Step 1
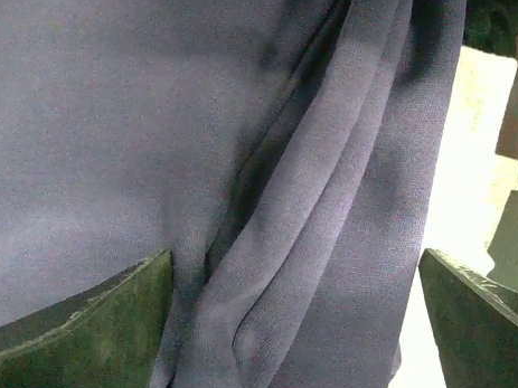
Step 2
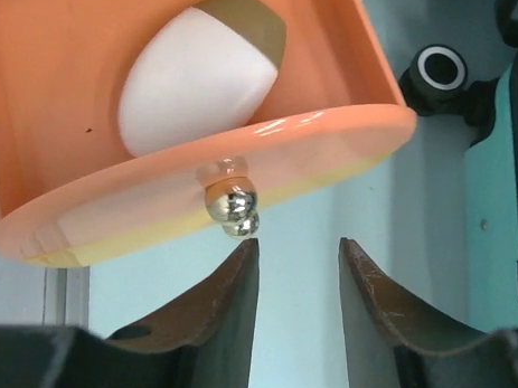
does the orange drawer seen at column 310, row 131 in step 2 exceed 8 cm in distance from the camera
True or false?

True

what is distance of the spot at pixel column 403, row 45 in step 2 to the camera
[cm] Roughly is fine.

About 44 cm

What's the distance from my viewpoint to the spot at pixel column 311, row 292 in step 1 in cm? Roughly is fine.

About 13 cm

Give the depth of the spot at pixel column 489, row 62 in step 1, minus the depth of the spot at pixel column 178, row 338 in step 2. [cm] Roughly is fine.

9 cm

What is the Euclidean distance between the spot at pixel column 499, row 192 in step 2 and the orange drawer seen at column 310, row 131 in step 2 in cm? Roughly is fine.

About 25 cm

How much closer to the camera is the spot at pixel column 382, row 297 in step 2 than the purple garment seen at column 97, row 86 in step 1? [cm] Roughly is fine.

6 cm

